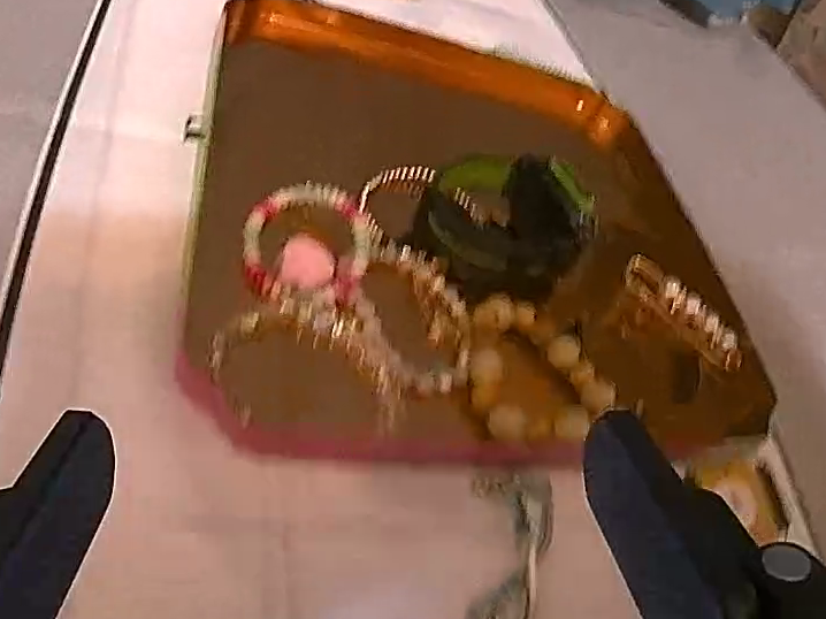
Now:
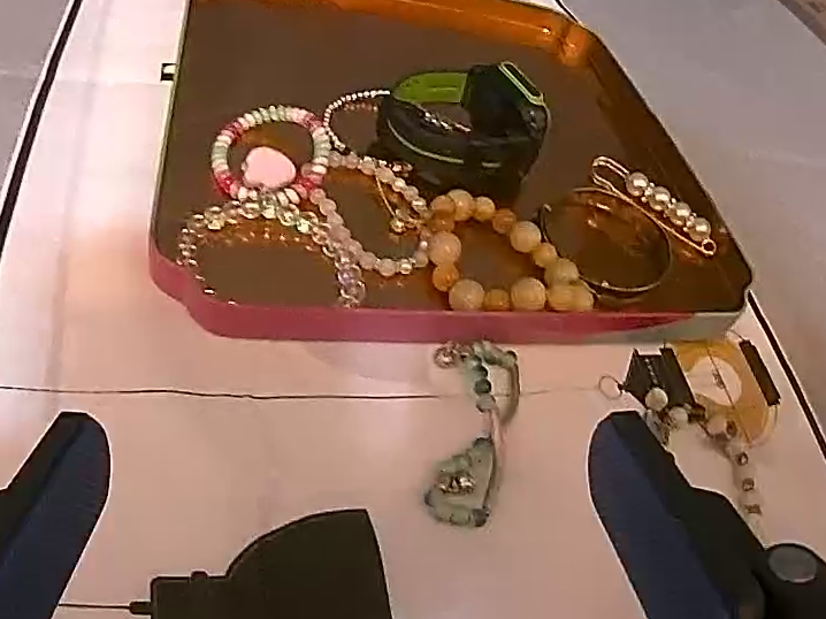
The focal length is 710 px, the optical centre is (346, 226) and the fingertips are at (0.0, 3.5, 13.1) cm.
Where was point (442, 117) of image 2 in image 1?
[481, 209]
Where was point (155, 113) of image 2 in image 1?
[179, 179]
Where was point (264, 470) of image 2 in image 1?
[297, 607]
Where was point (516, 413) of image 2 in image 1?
[550, 548]
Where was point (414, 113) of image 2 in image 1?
[456, 206]
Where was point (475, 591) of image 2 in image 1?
out of view
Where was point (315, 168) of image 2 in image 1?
[354, 265]
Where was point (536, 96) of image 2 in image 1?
[586, 200]
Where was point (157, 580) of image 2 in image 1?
out of view
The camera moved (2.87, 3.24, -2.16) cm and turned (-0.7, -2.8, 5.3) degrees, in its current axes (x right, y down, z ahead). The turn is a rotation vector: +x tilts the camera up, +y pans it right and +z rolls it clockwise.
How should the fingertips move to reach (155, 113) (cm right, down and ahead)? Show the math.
In image 1: (179, 179)
Lens distortion: small
Without the rotation = (179, 179) rotated by (0.7, 2.8, -5.3) degrees = (211, 185)
Parallax in y = 185 − 113 = 72 px
Pixels from centre = 185 − 226 = -41 px
Depth = (focal length × move down − pixels from centre × move ahead) ÷ parallax = (710 × 3.24 − (-41) × (-2.16)) ÷ 72 = (2300.4 − 88.56) ÷ 72 = 2211.84 ÷ 72 = 30.7 cm
Right of the camera ≈ -8.6 cm
Down from the camera ≈ -5.1 cm
From the fingertips = (right, down, depth) − fingertips = (-8.6, -5.1, 30.7) − (0.0, 3.5, 13.1) = (-8.6, -8.6, 17.6) cm
Between the fingers? no
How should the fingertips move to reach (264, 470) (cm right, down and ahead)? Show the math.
In image 1: (297, 607)
Lens distortion: too large to triangulate
Depth ≈ 19.7 cm
Right of the camera ≈ -2.4 cm
Down from the camera ≈ 7.1 cm
From the fingertips = (right, down, depth) − fingertips = (-2.4, 7.1, 19.7) − (0.0, 3.5, 13.1) = (-2.4, 3.6, 6.6) cm
Between the fingers? no
